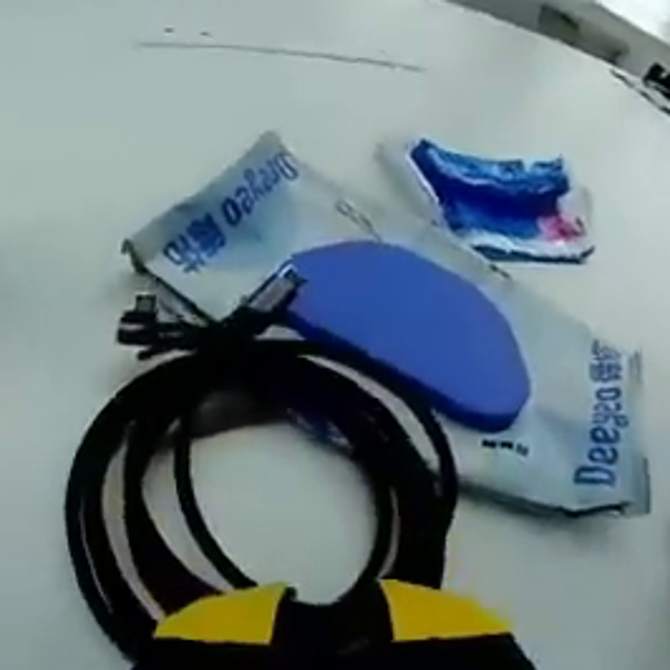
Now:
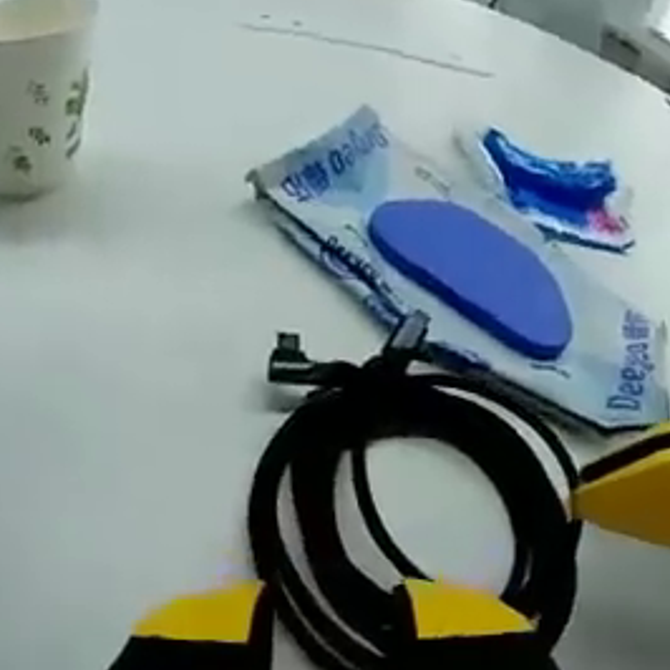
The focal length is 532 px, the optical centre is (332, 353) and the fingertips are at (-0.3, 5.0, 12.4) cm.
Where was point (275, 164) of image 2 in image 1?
[153, 230]
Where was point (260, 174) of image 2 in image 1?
[135, 244]
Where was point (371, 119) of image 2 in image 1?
[275, 148]
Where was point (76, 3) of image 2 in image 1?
out of view
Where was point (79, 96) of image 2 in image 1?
out of view
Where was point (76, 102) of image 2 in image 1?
out of view
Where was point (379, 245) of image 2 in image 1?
[287, 315]
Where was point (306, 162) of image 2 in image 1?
[193, 218]
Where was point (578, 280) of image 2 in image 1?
[533, 314]
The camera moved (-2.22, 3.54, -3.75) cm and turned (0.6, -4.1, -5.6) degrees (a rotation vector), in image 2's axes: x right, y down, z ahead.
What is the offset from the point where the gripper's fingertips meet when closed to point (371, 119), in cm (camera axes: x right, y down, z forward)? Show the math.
Same point in image 1: (275, 148)
Lens distortion: too large to triangulate
Depth ≈ 28.0 cm
Right of the camera ≈ 2.2 cm
Down from the camera ≈ -13.2 cm
Offset = (right, down, depth) − fingertips = (2.2, -13.2, 28.0) − (-0.3, 5.0, 12.4) = (2.5, -18.2, 15.6) cm
Between the fingers? no
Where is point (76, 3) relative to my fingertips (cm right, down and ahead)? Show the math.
Same point in image 1: out of view, so can't triangulate
Depth ≈ 17.9 cm
Right of the camera ≈ -11.4 cm
Down from the camera ≈ -15.6 cm
Offset = (right, down, depth) − fingertips = (-11.4, -15.6, 17.9) − (-0.3, 5.0, 12.4) = (-11.1, -20.6, 5.5) cm
Between the fingers? no
